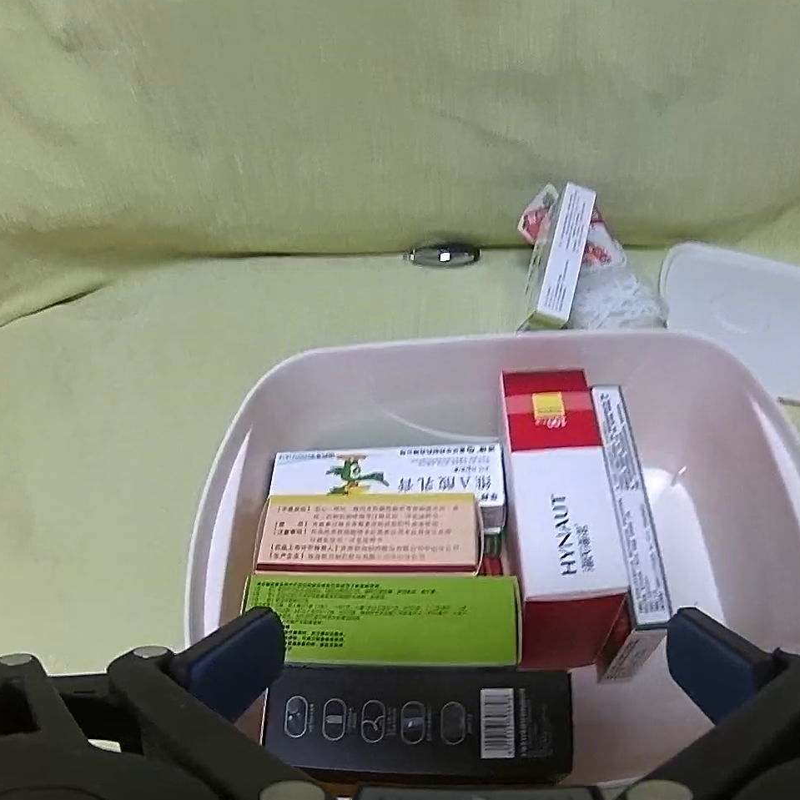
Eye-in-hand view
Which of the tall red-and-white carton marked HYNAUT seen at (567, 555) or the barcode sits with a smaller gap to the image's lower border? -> The barcode.
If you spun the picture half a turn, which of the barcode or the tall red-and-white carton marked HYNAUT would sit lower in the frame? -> The tall red-and-white carton marked HYNAUT.
